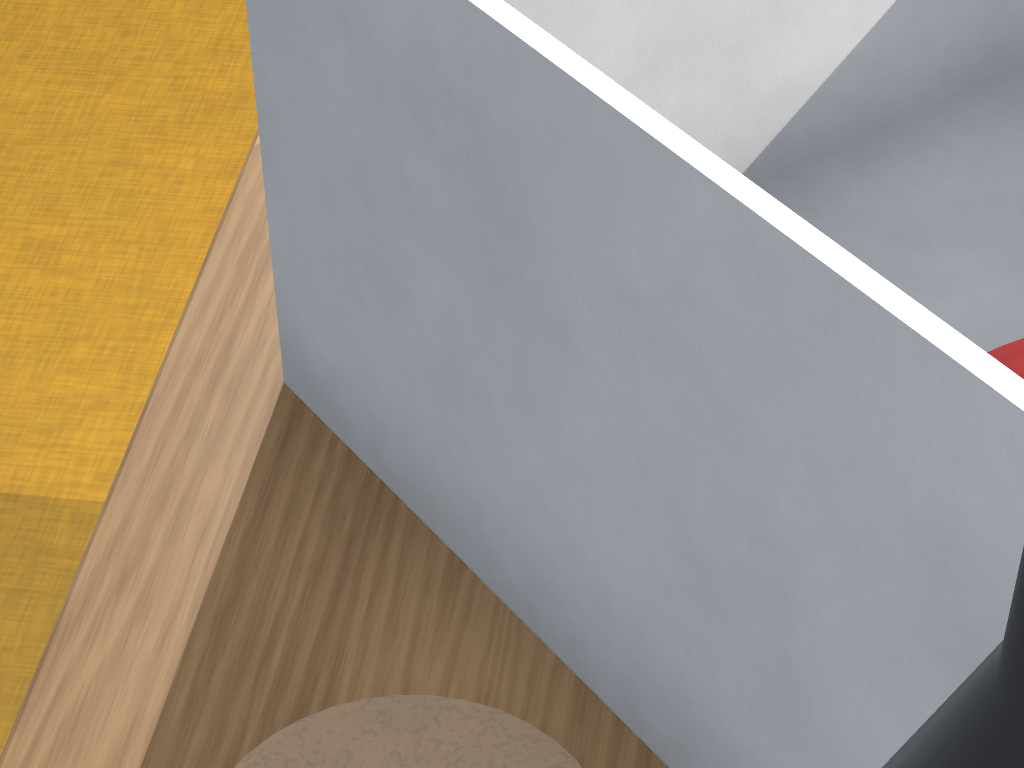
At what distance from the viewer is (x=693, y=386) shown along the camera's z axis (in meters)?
0.497

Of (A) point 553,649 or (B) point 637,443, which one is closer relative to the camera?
(B) point 637,443

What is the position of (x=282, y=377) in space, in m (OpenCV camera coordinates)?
(-0.064, -0.002, 0.687)

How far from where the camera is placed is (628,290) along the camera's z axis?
0.504m

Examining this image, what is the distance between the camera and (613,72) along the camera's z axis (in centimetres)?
68.9

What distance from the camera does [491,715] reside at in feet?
1.912

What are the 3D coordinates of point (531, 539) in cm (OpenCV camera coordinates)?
(0.5, 3.7, 59.0)

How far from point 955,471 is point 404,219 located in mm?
188

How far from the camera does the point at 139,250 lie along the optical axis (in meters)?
2.297

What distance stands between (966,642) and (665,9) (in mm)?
285

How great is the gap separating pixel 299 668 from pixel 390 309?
0.090 metres

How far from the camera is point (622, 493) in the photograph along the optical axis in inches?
21.30

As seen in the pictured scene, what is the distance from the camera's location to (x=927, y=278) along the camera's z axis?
71.1 centimetres

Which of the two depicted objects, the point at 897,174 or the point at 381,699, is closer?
the point at 381,699

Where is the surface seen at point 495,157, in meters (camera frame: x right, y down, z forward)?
(-0.004, -0.049, 0.530)

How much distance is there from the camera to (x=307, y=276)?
64.2 centimetres

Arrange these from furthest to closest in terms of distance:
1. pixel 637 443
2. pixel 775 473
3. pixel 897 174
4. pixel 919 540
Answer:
pixel 897 174
pixel 637 443
pixel 775 473
pixel 919 540

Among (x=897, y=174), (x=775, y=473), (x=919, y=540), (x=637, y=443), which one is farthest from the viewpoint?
(x=897, y=174)

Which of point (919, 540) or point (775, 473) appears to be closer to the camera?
point (919, 540)

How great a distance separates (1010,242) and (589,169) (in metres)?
0.261

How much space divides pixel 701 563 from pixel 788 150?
10.14 inches

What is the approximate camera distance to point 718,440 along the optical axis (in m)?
0.497

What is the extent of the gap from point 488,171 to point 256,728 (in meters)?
0.148
